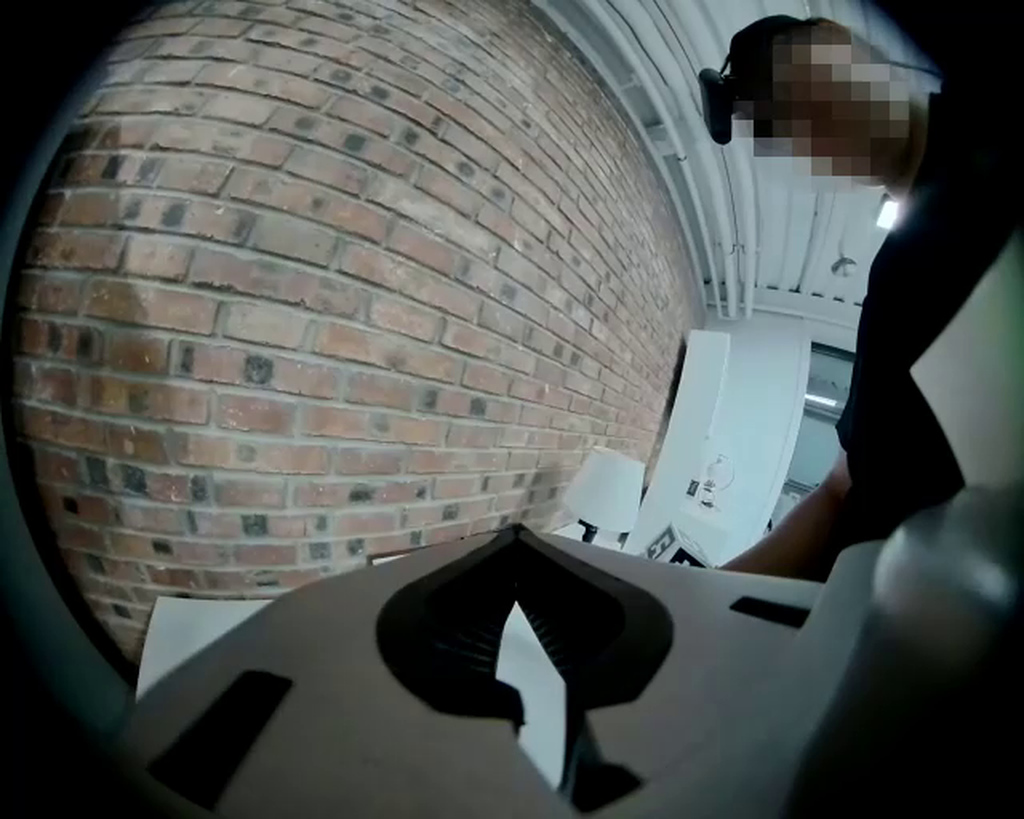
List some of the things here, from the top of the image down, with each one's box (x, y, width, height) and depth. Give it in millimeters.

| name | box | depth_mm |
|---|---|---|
| white panel | [624, 330, 106, 223] | 1337 |
| white table lamp | [563, 448, 82, 94] | 562 |

